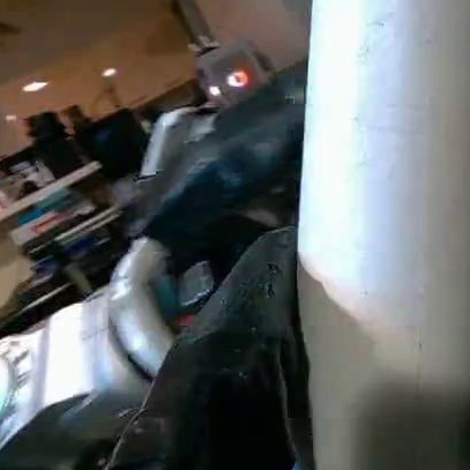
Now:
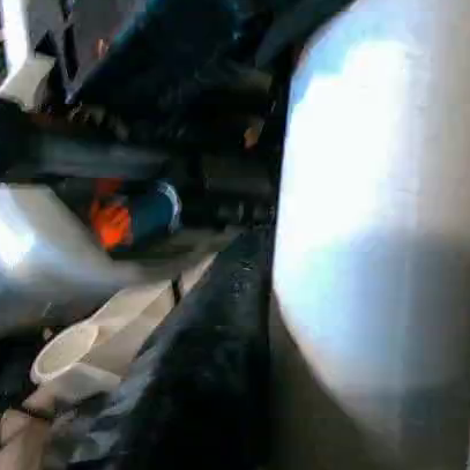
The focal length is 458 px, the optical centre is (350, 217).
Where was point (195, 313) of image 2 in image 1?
on the gripper
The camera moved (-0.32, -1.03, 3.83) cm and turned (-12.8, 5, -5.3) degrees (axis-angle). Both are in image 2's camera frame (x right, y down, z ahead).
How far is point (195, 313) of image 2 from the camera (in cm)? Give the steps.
Same point in image 1: it moves with the camera, so can't triangulate
Depth ≈ 7.3 cm
